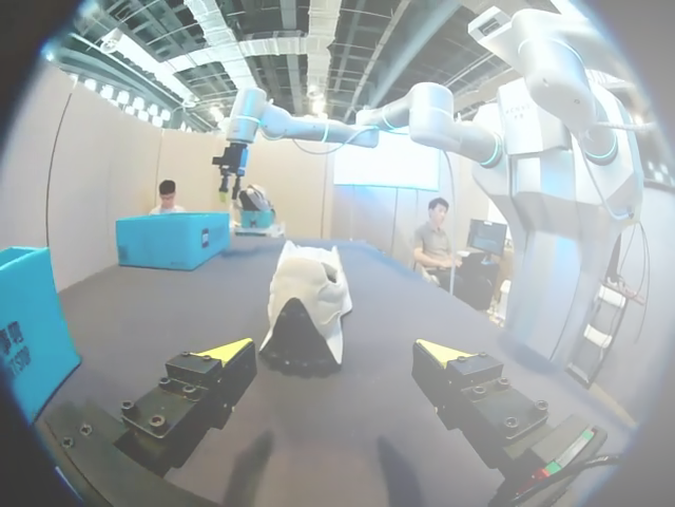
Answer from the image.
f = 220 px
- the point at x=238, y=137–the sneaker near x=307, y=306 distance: 23 inches
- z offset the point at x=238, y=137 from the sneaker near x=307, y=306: 14 inches
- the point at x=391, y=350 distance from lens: 11 inches
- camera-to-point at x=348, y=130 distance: 30 inches
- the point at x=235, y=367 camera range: 3 inches
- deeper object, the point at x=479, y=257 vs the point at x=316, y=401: the point at x=479, y=257
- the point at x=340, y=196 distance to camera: 96 inches
